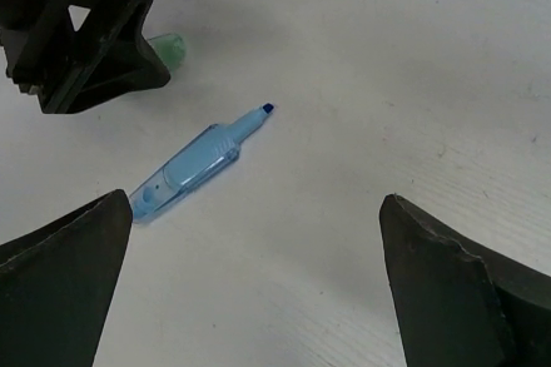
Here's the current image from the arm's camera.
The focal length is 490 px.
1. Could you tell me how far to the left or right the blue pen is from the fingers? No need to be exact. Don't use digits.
three centimetres to the left
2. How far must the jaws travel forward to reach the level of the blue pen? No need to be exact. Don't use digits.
eleven centimetres
